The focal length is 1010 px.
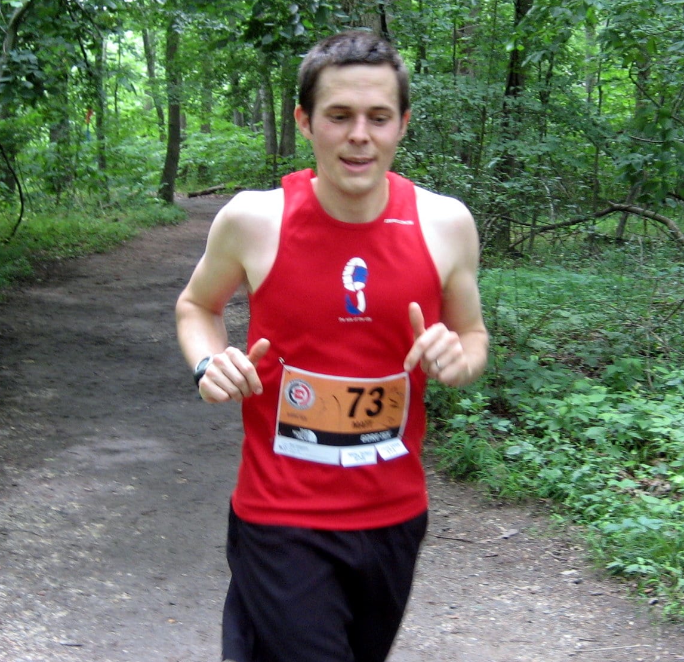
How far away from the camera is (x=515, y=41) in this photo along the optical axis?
27.0 ft

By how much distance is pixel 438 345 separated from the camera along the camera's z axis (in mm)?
2325

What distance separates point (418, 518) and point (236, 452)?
17.5 feet

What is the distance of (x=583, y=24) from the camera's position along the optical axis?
7.32 metres

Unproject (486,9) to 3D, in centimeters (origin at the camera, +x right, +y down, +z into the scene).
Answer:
(144, -321, 1001)

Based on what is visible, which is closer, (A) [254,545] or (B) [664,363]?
(A) [254,545]

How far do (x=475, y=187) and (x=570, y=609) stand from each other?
430 cm

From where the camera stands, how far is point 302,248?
243 cm

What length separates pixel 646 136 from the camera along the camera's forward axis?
7.71m

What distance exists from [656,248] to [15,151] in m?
11.0

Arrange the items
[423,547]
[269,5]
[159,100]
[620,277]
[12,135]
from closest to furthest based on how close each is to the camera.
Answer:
[423,547], [269,5], [620,277], [12,135], [159,100]

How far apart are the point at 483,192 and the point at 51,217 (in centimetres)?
1341

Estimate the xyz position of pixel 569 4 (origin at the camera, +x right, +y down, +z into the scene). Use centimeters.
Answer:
(163, -234, 719)

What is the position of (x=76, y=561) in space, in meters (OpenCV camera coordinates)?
(-1.50, 1.30, 5.76)

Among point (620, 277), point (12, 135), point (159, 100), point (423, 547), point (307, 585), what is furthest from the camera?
point (159, 100)

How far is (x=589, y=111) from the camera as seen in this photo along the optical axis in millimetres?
11933

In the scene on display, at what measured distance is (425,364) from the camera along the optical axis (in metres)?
2.38

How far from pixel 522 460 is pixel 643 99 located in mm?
3836

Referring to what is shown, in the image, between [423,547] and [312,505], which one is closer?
[312,505]

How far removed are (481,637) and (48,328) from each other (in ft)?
25.8

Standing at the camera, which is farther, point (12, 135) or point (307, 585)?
point (12, 135)

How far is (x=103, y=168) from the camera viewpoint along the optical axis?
2093 cm

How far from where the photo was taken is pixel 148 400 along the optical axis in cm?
905
